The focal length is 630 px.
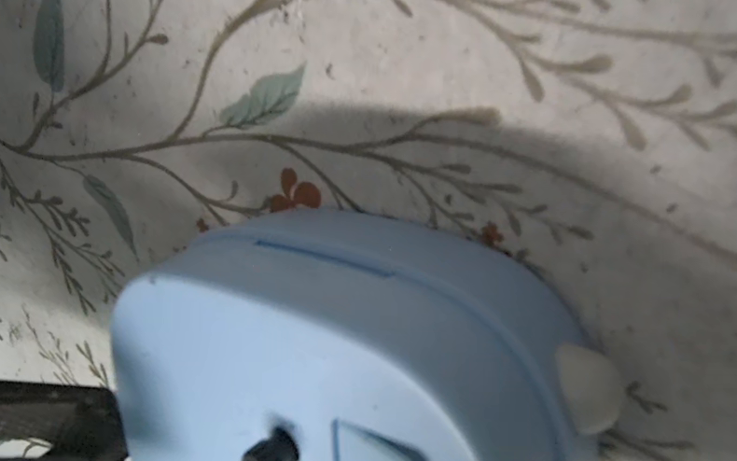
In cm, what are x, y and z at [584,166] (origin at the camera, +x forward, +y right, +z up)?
(10.1, 3.6, 1.0)

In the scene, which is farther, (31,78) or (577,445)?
(31,78)

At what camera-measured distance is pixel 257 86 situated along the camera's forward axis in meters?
0.14

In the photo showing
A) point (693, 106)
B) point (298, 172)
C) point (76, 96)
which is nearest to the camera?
point (693, 106)

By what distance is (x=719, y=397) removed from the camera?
96 millimetres

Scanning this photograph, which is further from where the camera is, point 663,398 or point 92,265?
point 92,265

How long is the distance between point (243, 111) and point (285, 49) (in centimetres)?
1.9

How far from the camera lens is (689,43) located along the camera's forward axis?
8.7 centimetres

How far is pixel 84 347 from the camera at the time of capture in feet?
0.75

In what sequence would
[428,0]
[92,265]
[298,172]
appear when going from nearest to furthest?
1. [428,0]
2. [298,172]
3. [92,265]

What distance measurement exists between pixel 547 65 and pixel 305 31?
5.1 centimetres

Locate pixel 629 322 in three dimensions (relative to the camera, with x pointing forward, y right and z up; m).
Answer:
(0.103, 0.045, -0.015)

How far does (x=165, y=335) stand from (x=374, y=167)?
0.162ft

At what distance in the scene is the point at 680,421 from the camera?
0.333 feet

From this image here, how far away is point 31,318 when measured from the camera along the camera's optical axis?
0.808ft

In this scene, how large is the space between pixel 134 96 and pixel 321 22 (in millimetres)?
65

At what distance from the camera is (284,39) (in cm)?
13.4

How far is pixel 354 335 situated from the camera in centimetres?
9.3

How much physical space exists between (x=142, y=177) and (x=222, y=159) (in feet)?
0.11

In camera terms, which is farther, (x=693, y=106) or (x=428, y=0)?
(x=428, y=0)

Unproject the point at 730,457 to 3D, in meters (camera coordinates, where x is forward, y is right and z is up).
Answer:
(0.097, 0.061, -0.036)

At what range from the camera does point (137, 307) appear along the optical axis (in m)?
0.12

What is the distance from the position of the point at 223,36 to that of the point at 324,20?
2.9 cm
